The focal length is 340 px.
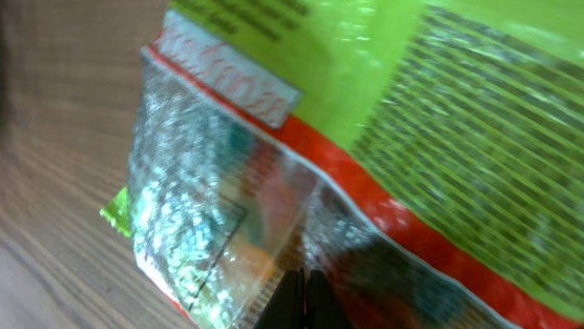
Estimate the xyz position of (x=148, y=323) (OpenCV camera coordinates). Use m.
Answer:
(-0.080, 0.088, 0.192)

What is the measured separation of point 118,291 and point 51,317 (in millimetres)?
108

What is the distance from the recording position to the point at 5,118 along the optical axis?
0.829 feet

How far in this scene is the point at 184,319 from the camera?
0.571 feet

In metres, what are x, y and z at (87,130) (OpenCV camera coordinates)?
(-0.115, -0.019, 0.196)

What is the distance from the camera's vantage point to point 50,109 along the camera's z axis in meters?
0.215

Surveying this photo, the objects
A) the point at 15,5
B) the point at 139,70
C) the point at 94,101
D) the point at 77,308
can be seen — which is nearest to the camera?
the point at 139,70

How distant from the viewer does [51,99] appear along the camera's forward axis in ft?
0.697

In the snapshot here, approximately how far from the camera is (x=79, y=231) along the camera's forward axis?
0.220 meters

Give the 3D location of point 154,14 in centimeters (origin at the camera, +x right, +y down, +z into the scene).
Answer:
(-6.0, -6.6, 15.0)

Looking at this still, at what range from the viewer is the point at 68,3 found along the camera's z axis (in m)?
0.186

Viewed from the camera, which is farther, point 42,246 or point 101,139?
point 42,246

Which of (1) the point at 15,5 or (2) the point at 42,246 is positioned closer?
(1) the point at 15,5

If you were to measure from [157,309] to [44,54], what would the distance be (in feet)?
0.542

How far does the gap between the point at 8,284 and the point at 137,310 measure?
0.191 metres

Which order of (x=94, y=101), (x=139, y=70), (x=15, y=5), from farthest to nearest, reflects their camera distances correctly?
(x=15, y=5) → (x=94, y=101) → (x=139, y=70)

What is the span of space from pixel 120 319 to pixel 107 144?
106mm

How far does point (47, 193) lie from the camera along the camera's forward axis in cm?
23.5

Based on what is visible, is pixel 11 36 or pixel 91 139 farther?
pixel 11 36

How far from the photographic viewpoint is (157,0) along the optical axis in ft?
0.487

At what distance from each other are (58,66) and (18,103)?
64mm

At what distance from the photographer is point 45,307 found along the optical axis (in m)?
0.268
